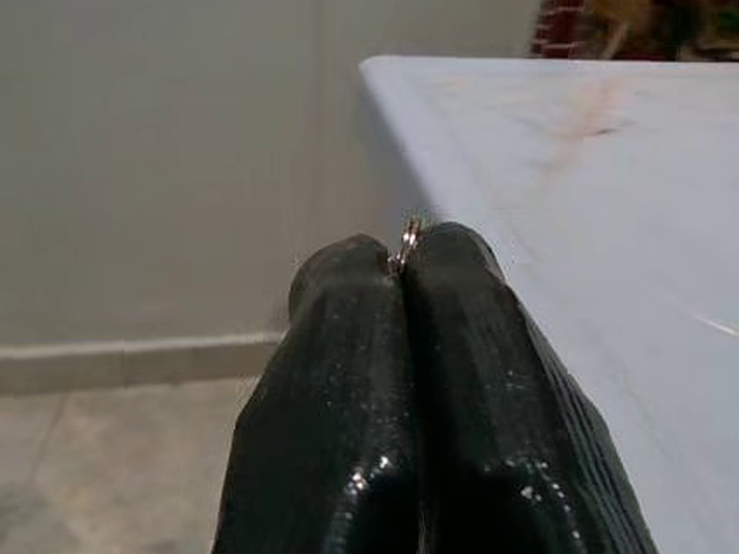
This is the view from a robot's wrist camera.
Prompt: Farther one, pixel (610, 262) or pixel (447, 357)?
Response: pixel (610, 262)

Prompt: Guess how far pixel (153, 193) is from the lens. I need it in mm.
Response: 937 mm

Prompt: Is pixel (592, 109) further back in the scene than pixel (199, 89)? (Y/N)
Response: N

